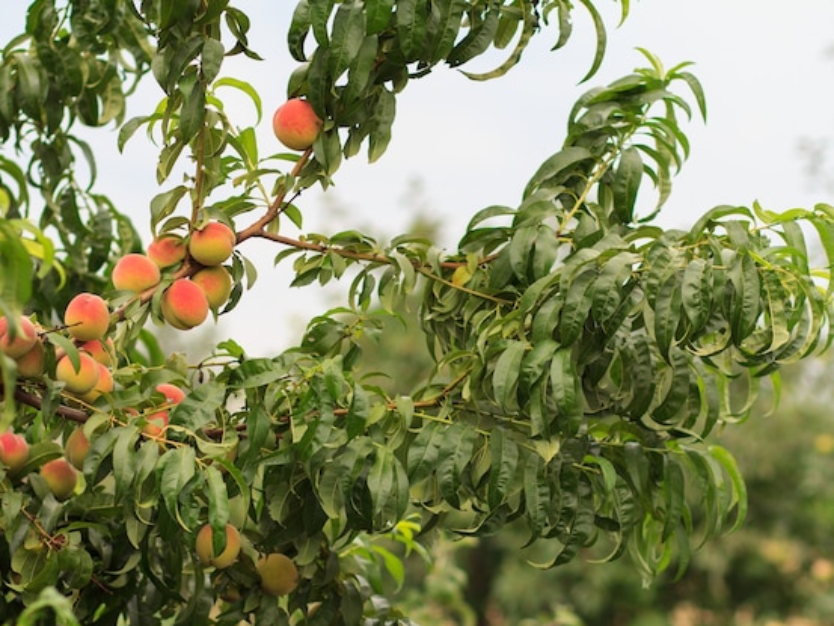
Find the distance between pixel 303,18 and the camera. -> 2.10 meters
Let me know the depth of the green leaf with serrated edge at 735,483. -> 2.24 meters
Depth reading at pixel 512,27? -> 2.25 meters
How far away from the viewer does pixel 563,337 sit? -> 2.02 meters
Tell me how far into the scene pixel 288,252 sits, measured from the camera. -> 2.27 meters
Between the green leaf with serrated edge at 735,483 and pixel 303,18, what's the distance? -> 0.78 meters
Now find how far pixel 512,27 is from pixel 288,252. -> 0.40 meters
